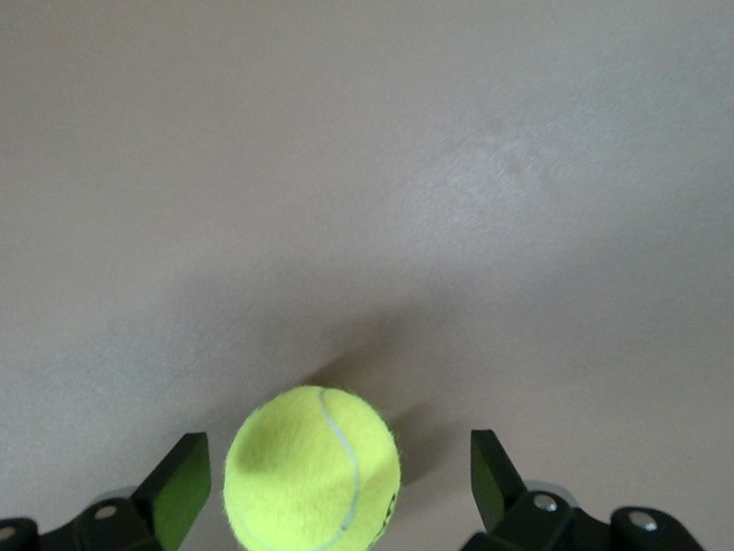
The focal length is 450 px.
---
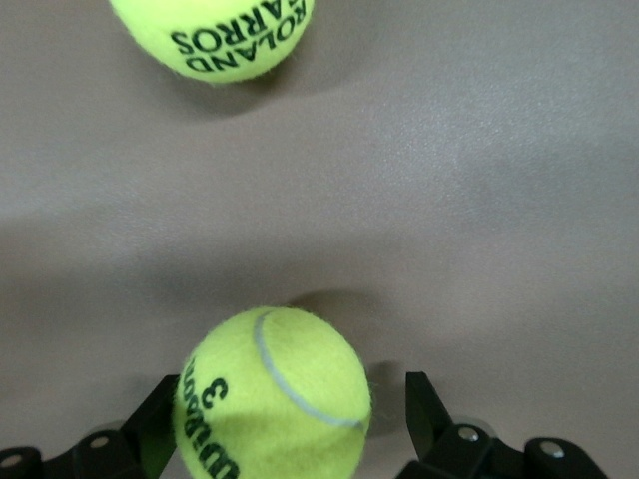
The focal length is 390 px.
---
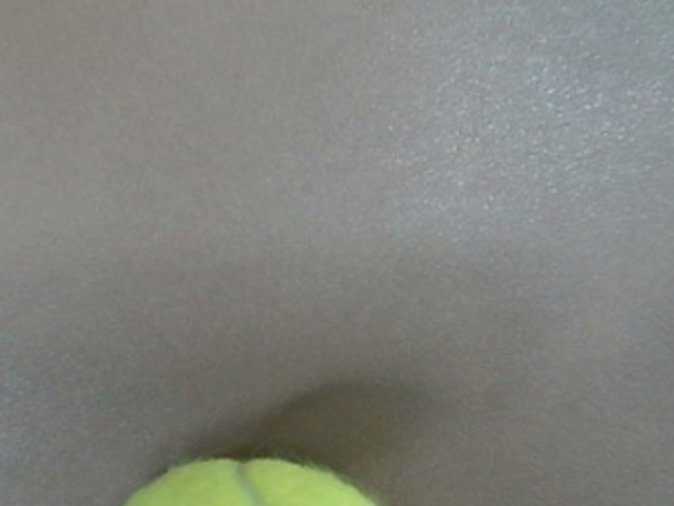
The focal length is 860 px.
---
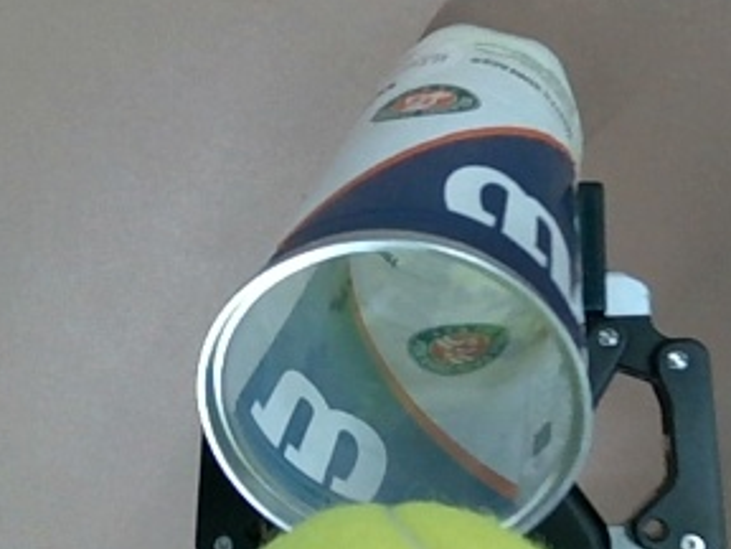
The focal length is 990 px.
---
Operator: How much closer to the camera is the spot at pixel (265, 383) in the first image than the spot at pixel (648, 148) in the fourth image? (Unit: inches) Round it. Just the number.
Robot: 6
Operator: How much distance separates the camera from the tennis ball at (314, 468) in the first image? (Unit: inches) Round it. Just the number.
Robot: 6
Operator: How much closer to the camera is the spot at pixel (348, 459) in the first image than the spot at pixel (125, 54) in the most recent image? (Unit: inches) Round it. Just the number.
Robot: 9
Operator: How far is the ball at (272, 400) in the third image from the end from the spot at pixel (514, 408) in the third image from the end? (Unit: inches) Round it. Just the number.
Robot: 4
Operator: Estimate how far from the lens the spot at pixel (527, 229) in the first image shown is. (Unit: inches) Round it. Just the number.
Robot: 8
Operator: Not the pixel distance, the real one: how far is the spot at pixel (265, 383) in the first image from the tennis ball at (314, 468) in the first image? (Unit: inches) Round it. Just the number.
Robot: 3
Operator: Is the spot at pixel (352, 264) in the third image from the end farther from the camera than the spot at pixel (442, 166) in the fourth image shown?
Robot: No
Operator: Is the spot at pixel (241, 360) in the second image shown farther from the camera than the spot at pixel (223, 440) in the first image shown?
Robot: No
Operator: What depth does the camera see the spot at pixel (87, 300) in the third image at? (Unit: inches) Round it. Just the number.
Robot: 7
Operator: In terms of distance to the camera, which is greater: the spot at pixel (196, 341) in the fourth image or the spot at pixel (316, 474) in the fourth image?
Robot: spot at pixel (196, 341) in the fourth image
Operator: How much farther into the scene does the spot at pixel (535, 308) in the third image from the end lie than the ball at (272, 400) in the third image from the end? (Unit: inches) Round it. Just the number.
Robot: 2
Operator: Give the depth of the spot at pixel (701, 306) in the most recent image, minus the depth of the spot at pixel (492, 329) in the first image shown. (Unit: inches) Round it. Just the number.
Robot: 7
